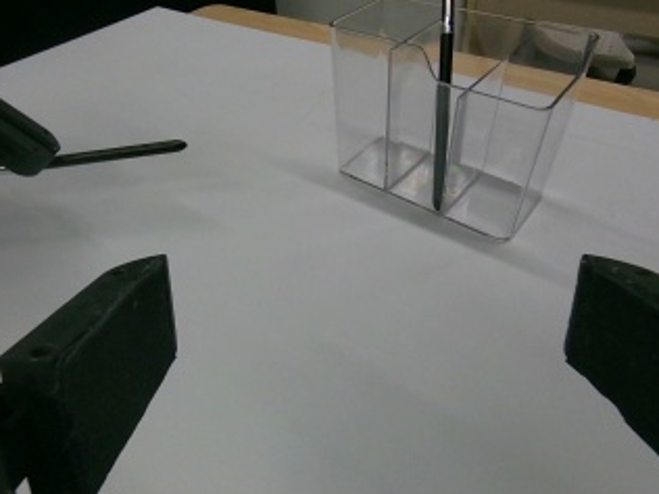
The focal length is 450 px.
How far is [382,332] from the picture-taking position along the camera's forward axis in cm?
22.4

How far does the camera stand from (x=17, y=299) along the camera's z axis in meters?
0.252

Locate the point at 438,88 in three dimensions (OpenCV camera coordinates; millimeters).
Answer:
(55, -80, 228)

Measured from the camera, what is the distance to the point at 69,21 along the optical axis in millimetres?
1140

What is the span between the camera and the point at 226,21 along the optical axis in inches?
23.98

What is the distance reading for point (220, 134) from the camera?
0.368 m

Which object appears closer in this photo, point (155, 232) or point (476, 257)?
point (476, 257)

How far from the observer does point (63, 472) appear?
61mm

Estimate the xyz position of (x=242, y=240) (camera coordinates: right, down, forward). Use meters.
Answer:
(-0.053, -0.004, 0.277)

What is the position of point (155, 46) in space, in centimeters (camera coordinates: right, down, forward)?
(-19.8, -22.8, 51.1)

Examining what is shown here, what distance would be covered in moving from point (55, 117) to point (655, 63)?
2060mm

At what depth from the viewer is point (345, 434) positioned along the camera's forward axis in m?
0.189

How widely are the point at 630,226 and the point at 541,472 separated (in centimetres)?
16.7

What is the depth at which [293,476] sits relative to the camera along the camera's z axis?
179 mm

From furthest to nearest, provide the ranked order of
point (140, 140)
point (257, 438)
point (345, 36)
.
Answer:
point (140, 140) > point (345, 36) > point (257, 438)

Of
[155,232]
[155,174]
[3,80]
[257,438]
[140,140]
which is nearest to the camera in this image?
[257,438]

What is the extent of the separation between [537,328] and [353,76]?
16.9cm

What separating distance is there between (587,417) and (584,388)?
14 mm

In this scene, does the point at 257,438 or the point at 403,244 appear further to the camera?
the point at 403,244

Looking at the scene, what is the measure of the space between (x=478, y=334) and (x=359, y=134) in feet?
0.465

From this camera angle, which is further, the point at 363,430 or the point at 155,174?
the point at 155,174

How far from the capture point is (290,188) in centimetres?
31.0
